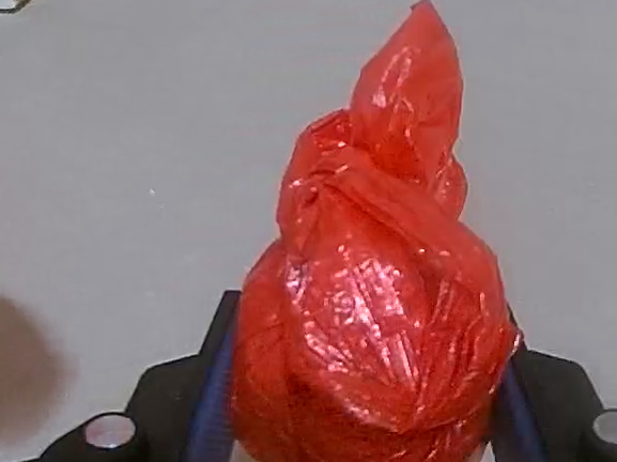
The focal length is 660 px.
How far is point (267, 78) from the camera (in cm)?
41.9
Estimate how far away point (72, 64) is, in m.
0.452
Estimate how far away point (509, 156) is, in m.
0.354
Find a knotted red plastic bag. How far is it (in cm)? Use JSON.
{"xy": [378, 351], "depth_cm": 8.7}
